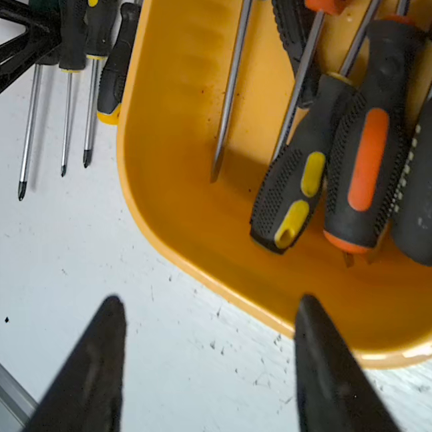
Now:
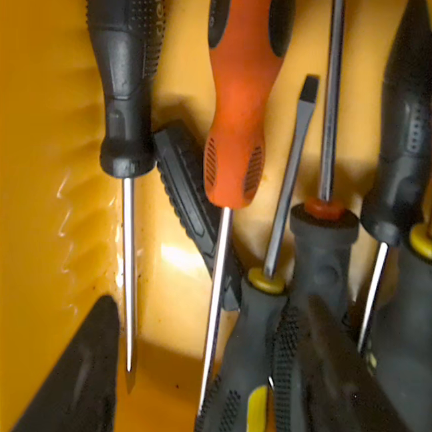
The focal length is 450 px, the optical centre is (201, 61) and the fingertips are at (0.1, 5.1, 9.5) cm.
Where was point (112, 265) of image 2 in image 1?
[218, 82]
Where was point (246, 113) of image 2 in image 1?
out of view
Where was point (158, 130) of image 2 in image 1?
out of view
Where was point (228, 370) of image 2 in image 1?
[296, 138]
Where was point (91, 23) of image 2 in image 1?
out of view
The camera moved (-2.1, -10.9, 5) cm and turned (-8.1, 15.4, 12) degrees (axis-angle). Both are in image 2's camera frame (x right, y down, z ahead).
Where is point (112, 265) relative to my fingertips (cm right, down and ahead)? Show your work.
In image 1: (218, 82)
Lens distortion: small
With the camera's turn undone = (218, 82) rotated by (8.1, -15.4, -12) degrees = (93, 27)
Shift in y = 27 - 265 = -238 px
Pixels from centre = 27 - 61 = -34 px
Depth = (focal length × move down - pixels from centre × move ahead) / shift = (450 × (-10.9) - (-34) × 5) / (-238) = (-4905 - (-170)) / (-238) = -4735 / (-238) = 19.9 cm
Right of the camera ≈ -3.9 cm
Down from the camera ≈ 8.4 cm
From the fingertips = (right, down, depth) - fingertips = (-3.9, 8.4, 19.9) - (0.1, 5.1, 9.5) = (-4.0, 3.3, 10.4) cm
Would the fingertips close on that exact spot? no
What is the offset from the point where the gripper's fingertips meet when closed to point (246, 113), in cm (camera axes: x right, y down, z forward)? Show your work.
In image 1: out of view, so can't triangulate
Depth ≈ 15.8 cm
Right of the camera = (x - centre x) × depth / focal length = (246 - 201) × 15.8 / 450 = 1.6 cm
Down from the camera = (y - centre y) × depth / focal length = (113 - 61) × 15.8 / 450 = 1.8 cm
From the fingertips = (right, down, depth) - fingertips = (1.6, 1.8, 15.8) - (0.1, 5.1, 9.5) = (1.5, -3.3, 6.3) cm
Would the fingertips close on that exact spot? no
